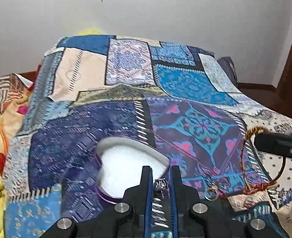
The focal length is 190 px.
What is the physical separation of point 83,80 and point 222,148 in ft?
1.489

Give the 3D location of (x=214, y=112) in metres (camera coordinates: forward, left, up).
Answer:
(0.376, -0.145, 0.013)

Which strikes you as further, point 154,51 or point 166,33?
point 166,33

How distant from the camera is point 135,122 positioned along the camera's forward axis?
31.9 centimetres

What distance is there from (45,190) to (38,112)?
0.655 ft

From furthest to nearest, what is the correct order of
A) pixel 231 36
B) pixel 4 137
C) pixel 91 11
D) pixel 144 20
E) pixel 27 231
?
pixel 231 36, pixel 144 20, pixel 91 11, pixel 4 137, pixel 27 231

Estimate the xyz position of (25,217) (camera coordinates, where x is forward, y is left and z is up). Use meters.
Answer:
(0.212, 0.189, -0.146)

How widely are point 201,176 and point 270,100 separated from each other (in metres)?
2.052

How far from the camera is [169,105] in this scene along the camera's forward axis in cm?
36.1

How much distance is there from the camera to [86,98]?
0.460m

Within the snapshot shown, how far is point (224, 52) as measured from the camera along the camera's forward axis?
5.256 feet

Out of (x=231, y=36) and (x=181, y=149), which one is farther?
(x=231, y=36)

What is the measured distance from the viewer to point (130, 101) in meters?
0.360

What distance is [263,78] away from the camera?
1.875m

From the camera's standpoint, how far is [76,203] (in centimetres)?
20.1

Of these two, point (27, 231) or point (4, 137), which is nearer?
point (27, 231)

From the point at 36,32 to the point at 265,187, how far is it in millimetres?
1602

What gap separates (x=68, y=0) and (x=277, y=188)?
1528mm

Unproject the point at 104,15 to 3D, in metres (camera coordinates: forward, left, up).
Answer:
(1.230, 0.326, 0.770)

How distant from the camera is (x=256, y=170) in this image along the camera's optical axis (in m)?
0.282

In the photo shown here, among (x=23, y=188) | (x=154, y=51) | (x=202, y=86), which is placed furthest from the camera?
(x=154, y=51)

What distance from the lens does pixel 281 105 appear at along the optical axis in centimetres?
173.1

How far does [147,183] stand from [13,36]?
64.46 inches
